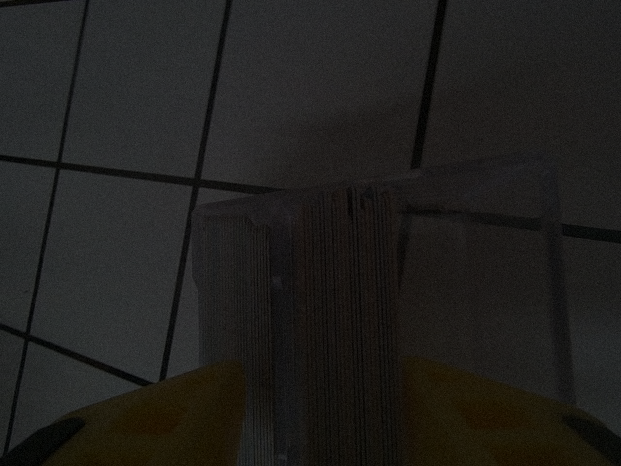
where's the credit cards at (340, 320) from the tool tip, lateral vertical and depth Go 0.4 cm to the right, 2.0 cm up and 0.2 cm back.
